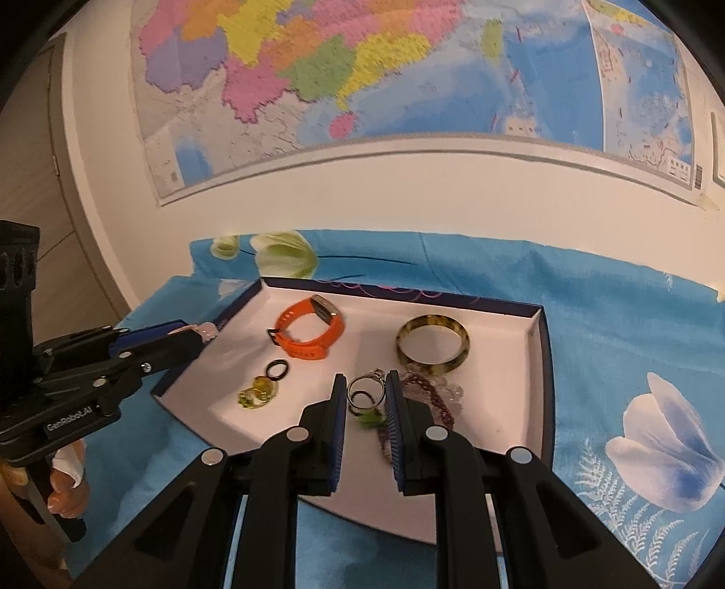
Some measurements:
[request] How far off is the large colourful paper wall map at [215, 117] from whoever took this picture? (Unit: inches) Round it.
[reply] 12 in
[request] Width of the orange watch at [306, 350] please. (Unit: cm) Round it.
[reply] 6 cm
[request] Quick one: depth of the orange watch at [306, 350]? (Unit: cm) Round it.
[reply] 23 cm
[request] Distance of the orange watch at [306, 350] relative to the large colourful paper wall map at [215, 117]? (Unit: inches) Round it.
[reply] 15 in
